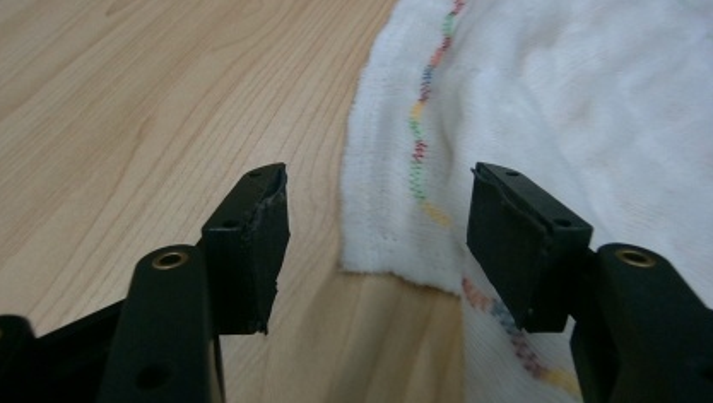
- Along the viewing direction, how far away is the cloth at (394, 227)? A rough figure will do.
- 0.14 metres
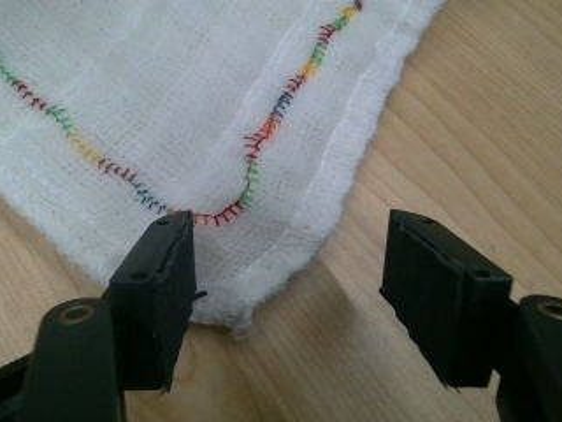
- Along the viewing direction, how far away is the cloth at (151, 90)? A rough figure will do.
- 0.11 metres
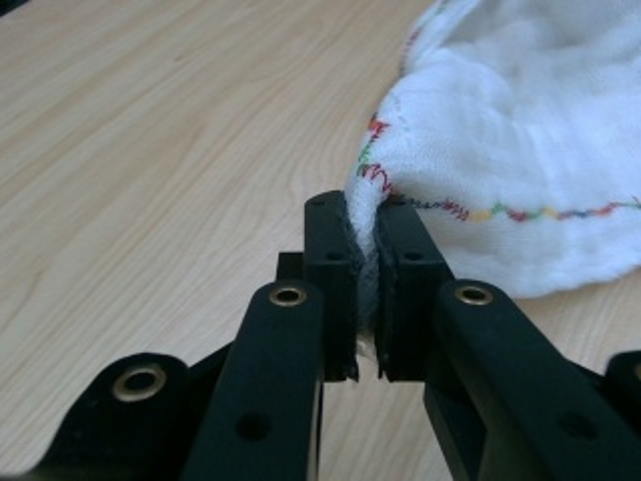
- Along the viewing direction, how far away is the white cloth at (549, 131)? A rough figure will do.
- 0.21 metres
